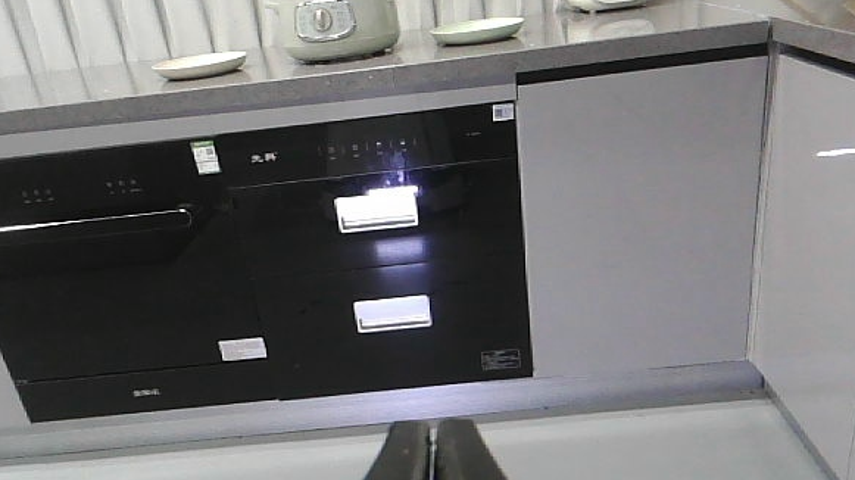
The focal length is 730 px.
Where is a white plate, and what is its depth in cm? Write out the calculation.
Pixel: (214, 64)
Opposite edges: (157, 71), (244, 60)
Span in the image = √((244 - 157)² + (71 - 60)²) = 88 px
Actual span ≈ 17.5 cm
Distance = focal length × actual span / span in the image = 730 × 17.5 / 88 = 145.2 cm
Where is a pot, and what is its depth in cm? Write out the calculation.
Pixel: (327, 24)
Opposite edges: (278, 31), (396, 14)
Span in the image = √((396 - 278)² + (31 - 14)²) = 119 px
Actual span ≈ 24.2 cm
Distance = focal length × actual span / span in the image = 730 × 24.2 / 119 = 148.5 cm
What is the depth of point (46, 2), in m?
1.898
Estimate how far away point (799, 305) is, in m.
1.309
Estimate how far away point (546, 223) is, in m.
1.480
